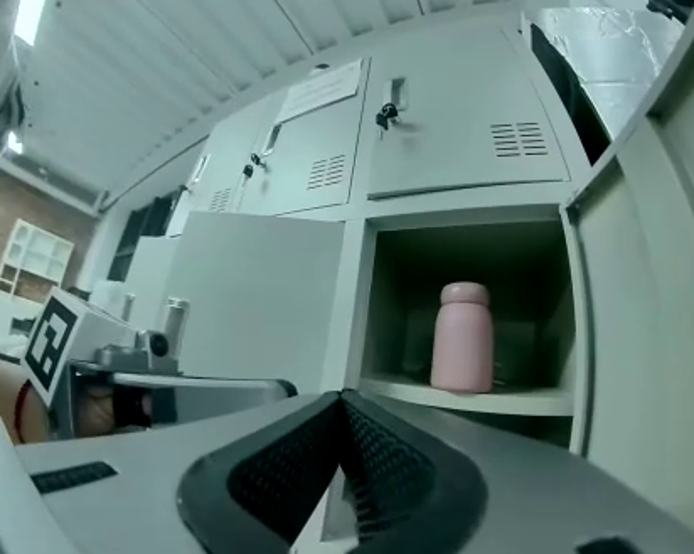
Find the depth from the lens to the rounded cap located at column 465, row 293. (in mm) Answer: 311 millimeters from the camera.
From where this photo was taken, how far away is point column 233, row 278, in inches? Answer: Looks like 13.1 inches.
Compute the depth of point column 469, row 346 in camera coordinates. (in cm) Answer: Roughly 28.8 centimeters from the viewpoint.
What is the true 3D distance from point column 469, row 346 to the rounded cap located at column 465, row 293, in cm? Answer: Best guess: 6.6 centimeters.
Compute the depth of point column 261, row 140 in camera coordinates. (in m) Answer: 0.544 meters from the camera.
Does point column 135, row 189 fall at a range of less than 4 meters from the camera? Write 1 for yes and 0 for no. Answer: 1
